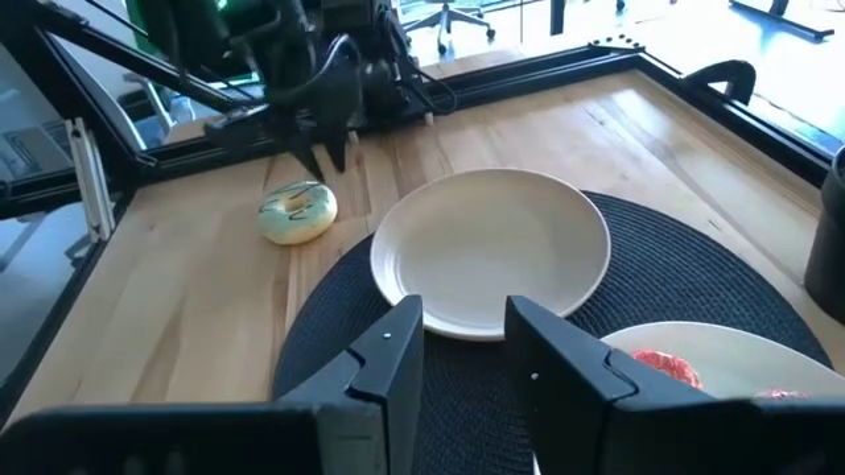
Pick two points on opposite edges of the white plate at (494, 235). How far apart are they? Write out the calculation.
Real size: about 19.3 cm
Opposite edges: (382, 291), (599, 212)
Apparent size = sqrt((599 - 382)^2 + (291 - 212)^2) = 231 px
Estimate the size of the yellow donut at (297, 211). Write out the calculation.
Real size: about 8.1 cm
Opposite edges: (259, 222), (335, 203)
Apparent size = sqrt((335 - 259)^2 + (222 - 203)^2) = 78 px
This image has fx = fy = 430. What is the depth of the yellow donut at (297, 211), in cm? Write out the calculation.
Depth = focal length * real size / apparent size = 430 * 8.1 / 78 = 44.7 cm
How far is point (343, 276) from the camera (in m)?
0.398
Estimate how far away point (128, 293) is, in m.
0.431
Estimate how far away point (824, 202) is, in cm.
27.4
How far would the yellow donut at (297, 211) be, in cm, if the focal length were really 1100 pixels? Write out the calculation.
Depth = focal length * real size / apparent size = 1100 * 8.1 / 78 = 114.2 cm
